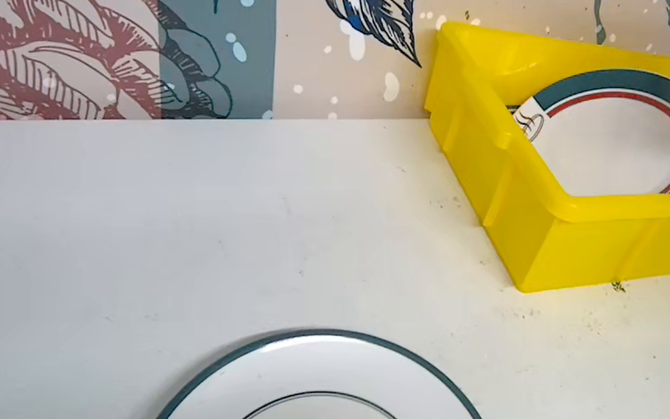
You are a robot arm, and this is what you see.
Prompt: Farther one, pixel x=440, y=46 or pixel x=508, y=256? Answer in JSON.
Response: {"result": "pixel x=440, y=46"}

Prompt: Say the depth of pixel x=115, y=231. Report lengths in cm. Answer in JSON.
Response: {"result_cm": 41.6}

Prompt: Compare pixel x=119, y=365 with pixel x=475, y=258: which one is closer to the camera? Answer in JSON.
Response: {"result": "pixel x=119, y=365"}

